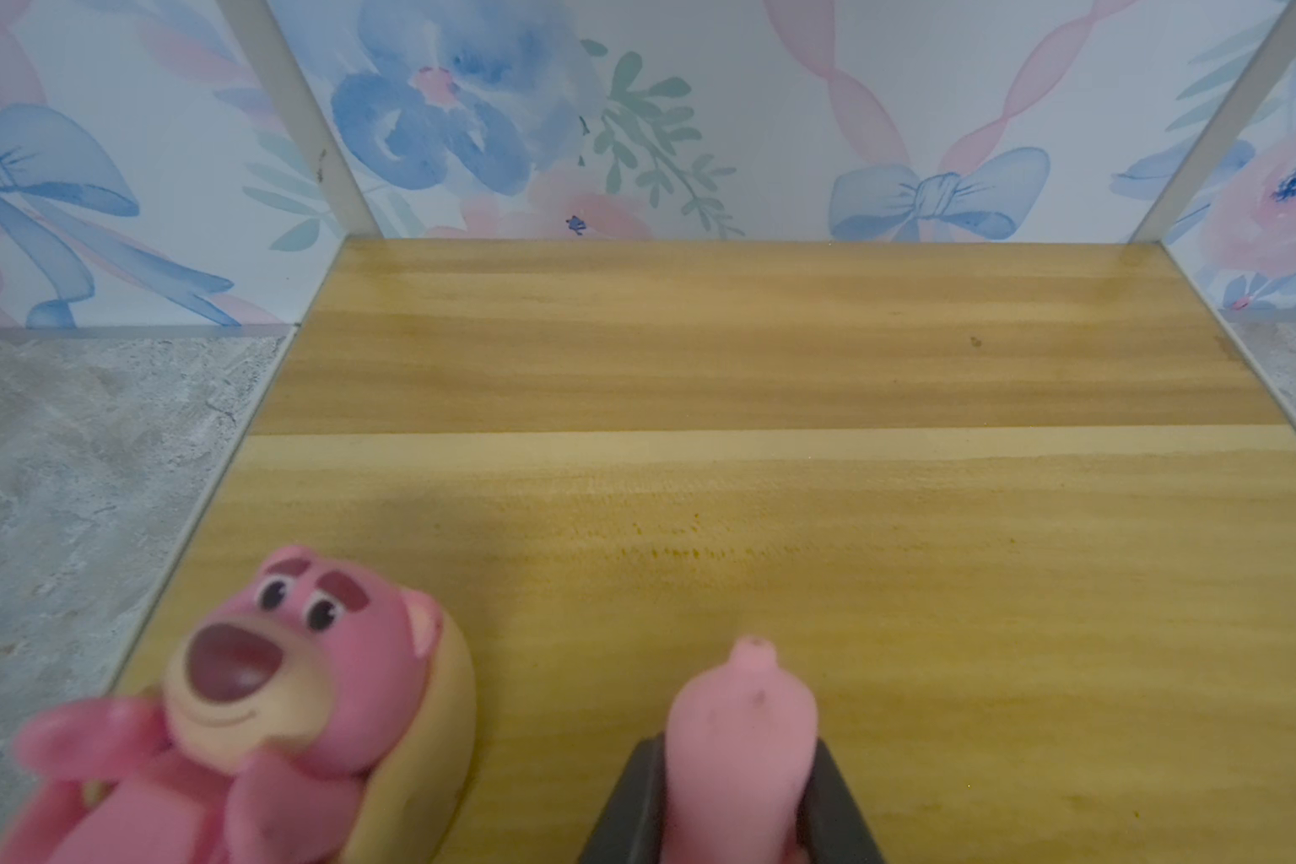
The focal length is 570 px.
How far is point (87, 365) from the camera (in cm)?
36.3
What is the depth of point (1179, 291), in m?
0.194
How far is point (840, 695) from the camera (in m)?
0.118
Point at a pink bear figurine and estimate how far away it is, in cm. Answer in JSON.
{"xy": [281, 715], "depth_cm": 8.0}
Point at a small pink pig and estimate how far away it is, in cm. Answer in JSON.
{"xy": [742, 715], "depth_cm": 8.1}
